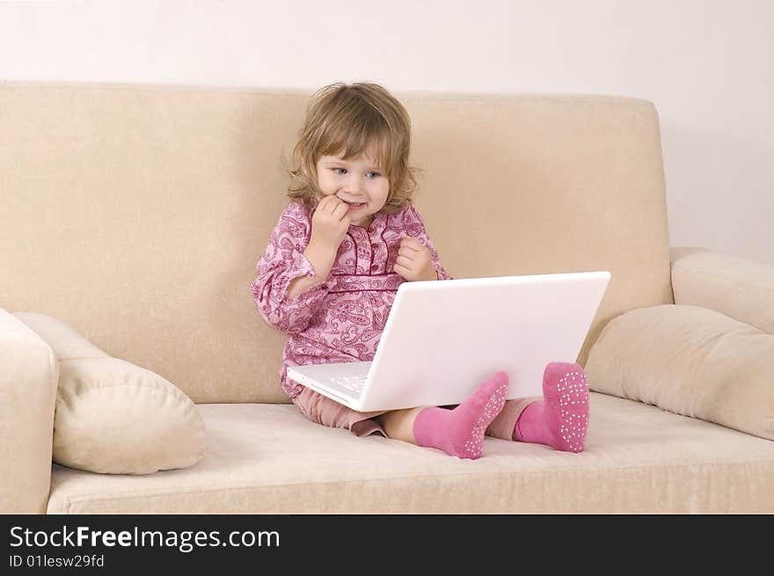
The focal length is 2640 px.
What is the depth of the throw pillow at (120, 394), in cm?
374.2
